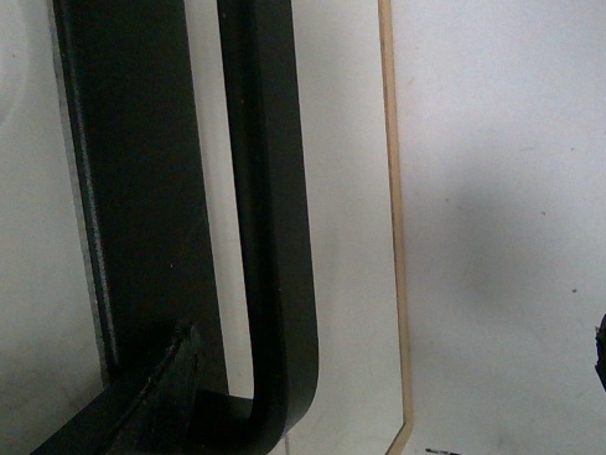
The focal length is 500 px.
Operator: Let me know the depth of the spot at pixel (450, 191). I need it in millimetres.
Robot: 233 mm
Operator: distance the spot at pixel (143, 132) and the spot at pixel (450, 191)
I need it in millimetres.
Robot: 171 mm
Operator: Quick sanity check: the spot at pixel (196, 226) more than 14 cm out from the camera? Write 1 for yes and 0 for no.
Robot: 0
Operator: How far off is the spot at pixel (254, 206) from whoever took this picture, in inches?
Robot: 3 in
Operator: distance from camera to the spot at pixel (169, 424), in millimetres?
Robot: 88 mm
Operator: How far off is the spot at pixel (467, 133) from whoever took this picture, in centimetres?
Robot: 22 cm
